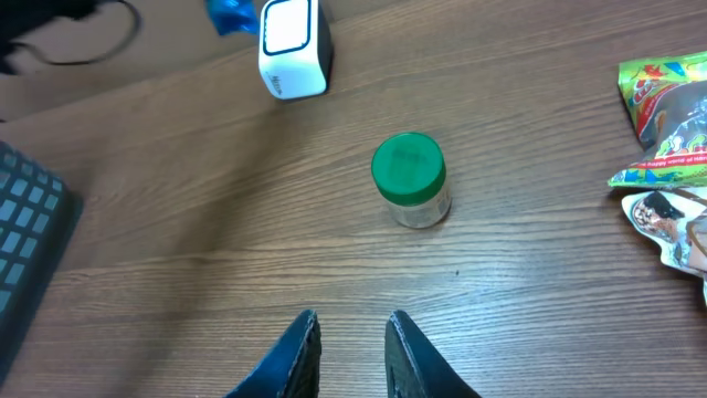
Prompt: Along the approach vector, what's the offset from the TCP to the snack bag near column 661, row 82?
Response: 0.266 m.

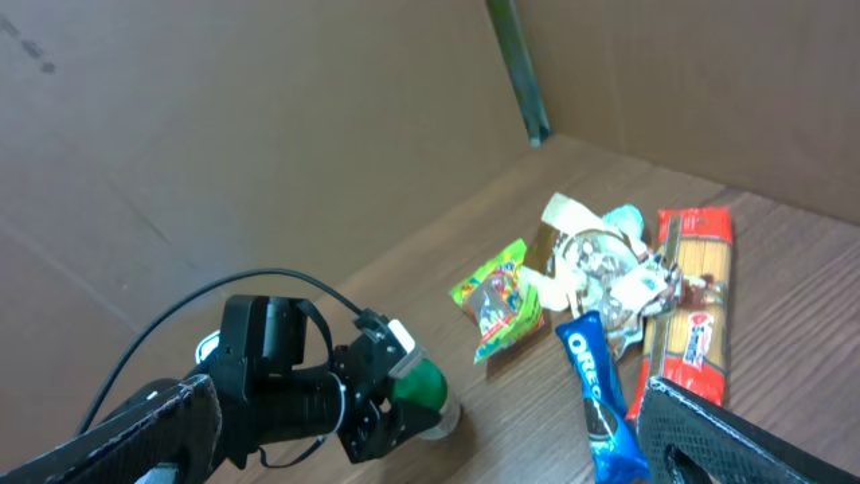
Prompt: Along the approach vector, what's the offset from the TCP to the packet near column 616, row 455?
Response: 0.212 m.

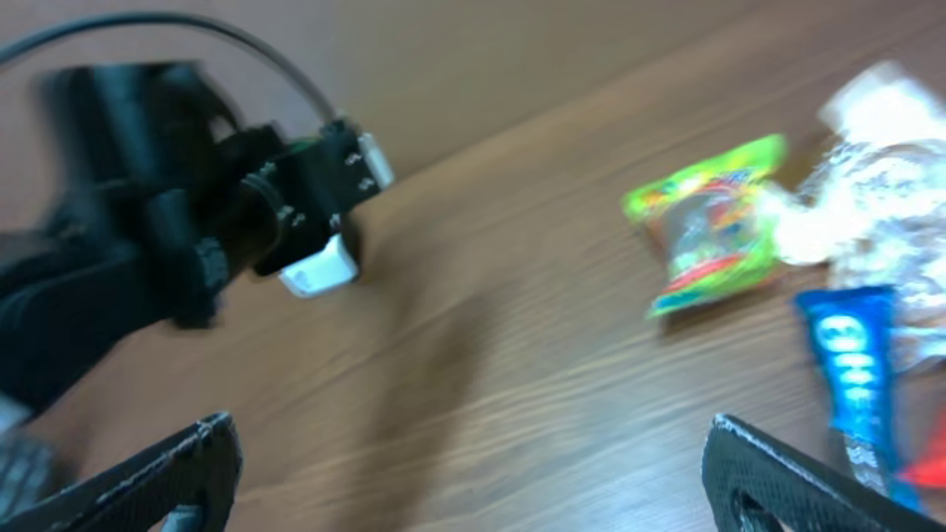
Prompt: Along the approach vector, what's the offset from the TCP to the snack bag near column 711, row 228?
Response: 0.297 m.

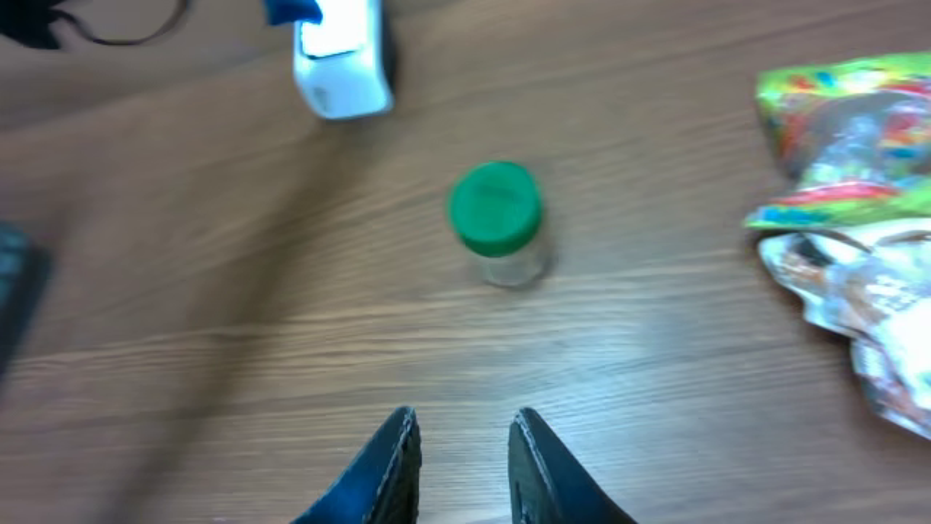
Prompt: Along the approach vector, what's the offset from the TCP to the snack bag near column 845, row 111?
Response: 0.246 m.

